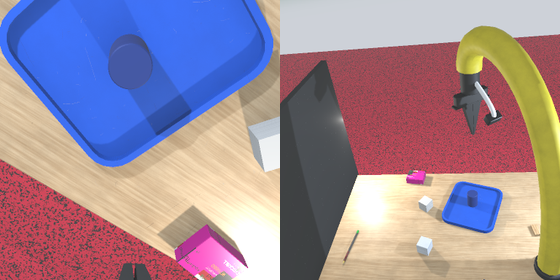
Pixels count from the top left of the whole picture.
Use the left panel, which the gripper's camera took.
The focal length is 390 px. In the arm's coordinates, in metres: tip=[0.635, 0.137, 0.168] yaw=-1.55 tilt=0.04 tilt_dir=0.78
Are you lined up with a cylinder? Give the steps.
Cylinder: at (130, 62)
Spot straight below the gripper: (123, 72)
Offset right in the image: about 0.005 m
Offset up in the image: about 0.009 m
Image right, in the arm's axes = (cos(yaw), sin(yaw)) = (cos(-1.55), sin(-1.55)) = (0.021, -1.000)
Image up, in the arm's axes = (-sin(yaw), cos(yaw)) = (1.000, 0.021)
Move = offset right * image right + offset up * image up = 0.005 * (0.021, -1.000) + 0.009 * (1.000, 0.021) = (0.009, -0.005) m
Goal = tip + move = (0.635, 0.137) + (0.009, -0.005) = (0.644, 0.132) m
Length of the move = sqrt(0.009^2 + (-0.005)^2) = 0.010 m
Lined up (within 0.02 m)? 0.010 < 0.02, so yes
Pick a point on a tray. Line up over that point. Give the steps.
Tray: at (180, 44)
Spot straight below the gripper: (123, 72)
Offset right in the image: about 0.055 m
Offset up in the image: about 0.016 m
Image right, in the arm's axes = (cos(yaw), sin(yaw)) = (cos(-1.55), sin(-1.55)) = (0.021, -1.000)
Image up, in the arm's axes = (-sin(yaw), cos(yaw)) = (1.000, 0.021)
Move = offset right * image right + offset up * image up = 0.055 * (0.021, -1.000) + 0.016 * (1.000, 0.021) = (0.017, -0.055) m
Goal = tip + move = (0.635, 0.137) + (0.017, -0.055) = (0.652, 0.082) m
Length of the move = sqrt(0.017^2 + (-0.055)^2) = 0.058 m
Lined up before moving (within 0.02 m)? 0.058 >= 0.02, so no
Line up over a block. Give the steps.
Block: at (275, 143)
Spot straight below the gripper: (123, 72)
Offset right in the image: about 0.159 m
Offset up in the image: about -0.069 m
Image right, in the arm's axes = (cos(yaw), sin(yaw)) = (cos(-1.55), sin(-1.55)) = (0.021, -1.000)
Image up, in the arm's axes = (-sin(yaw), cos(yaw)) = (1.000, 0.021)
Move = offset right * image right + offset up * image up = 0.159 * (0.021, -1.000) + (-0.069) * (1.000, 0.021) = (-0.066, -0.160) m
Goal = tip + move = (0.635, 0.137) + (-0.066, -0.160) = (0.569, -0.023) m
Length of the move = sqrt((-0.066)^2 + (-0.160)^2) = 0.173 m
Lined up before moving (within 0.02 m)? 0.173 >= 0.02, so no
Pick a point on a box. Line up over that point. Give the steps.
Box: at (210, 258)
Spot straight below the gripper: (123, 72)
Offset right in the image: about 0.122 m
Offset up in the image: about -0.232 m
Image right, in the arm's axes = (cos(yaw), sin(yaw)) = (cos(-1.55), sin(-1.55)) = (0.021, -1.000)
Image up, in the arm's axes = (-sin(yaw), cos(yaw)) = (1.000, 0.021)
Move = offset right * image right + offset up * image up = 0.122 * (0.021, -1.000) + (-0.232) * (1.000, 0.021) = (-0.229, -0.127) m
Goal = tip + move = (0.635, 0.137) + (-0.229, -0.127) = (0.406, 0.010) m
Length of the move = sqrt((-0.229)^2 + (-0.127)^2) = 0.262 m
Lined up before moving (within 0.02 m)? 0.262 >= 0.02, so no
